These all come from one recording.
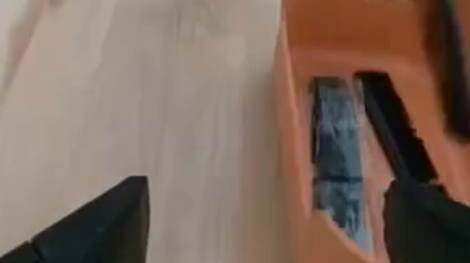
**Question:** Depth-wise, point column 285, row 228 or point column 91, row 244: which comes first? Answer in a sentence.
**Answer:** Of point column 285, row 228 and point column 91, row 244, the one in front from the camera's view is point column 91, row 244.

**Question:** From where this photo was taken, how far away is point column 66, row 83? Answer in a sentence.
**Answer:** From the lens, point column 66, row 83 is about 0.30 meters away.

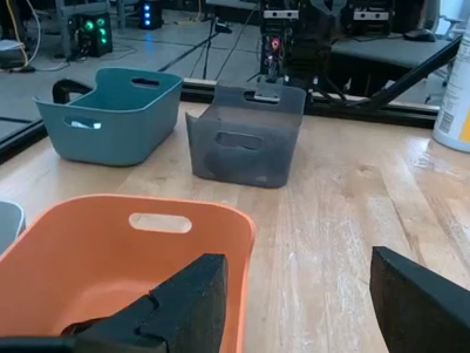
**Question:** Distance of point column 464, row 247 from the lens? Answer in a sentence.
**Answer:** The camera depth at point column 464, row 247 is 0.39 meters.

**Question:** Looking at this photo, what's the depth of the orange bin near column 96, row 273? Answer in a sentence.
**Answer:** The estimated depth of the orange bin near column 96, row 273 from the camera is 0.31 meters.

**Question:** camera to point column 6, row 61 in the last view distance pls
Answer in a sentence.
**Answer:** In camera coordinates, point column 6, row 61 in the last view has a depth of 4.38 meters.

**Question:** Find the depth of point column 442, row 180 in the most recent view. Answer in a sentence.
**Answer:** From where the picture was taken, point column 442, row 180 in the most recent view is about 0.52 meters away.

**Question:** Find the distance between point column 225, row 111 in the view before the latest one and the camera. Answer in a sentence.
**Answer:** Seen from the camera, point column 225, row 111 in the view before the latest one lies at a depth of 0.32 meters.

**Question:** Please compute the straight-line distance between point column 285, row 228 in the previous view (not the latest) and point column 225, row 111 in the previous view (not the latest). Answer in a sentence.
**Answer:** distance from point column 285, row 228 in the previous view (not the latest) to point column 225, row 111 in the previous view (not the latest) is roughly 0.08 meters

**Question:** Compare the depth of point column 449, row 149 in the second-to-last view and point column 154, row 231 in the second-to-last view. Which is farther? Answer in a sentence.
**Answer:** Between point column 449, row 149 in the second-to-last view and point column 154, row 231 in the second-to-last view, the more distant from the lens is point column 449, row 149 in the second-to-last view.

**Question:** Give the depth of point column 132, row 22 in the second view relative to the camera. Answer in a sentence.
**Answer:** The depth of point column 132, row 22 in the second view is 5.58 meters.

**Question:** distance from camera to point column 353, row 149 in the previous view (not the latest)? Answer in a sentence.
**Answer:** From the lens, point column 353, row 149 in the previous view (not the latest) is about 0.32 meters away.

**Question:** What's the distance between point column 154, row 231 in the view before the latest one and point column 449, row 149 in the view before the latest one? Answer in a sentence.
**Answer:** A straight line from point column 154, row 231 in the view before the latest one to point column 449, row 149 in the view before the latest one would be 0.19 meters long.

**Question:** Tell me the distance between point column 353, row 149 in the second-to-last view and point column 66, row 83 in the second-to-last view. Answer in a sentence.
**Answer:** The estimated distance from point column 66, row 83 in the second-to-last view to point column 353, row 149 in the second-to-last view is 0.17 meters.

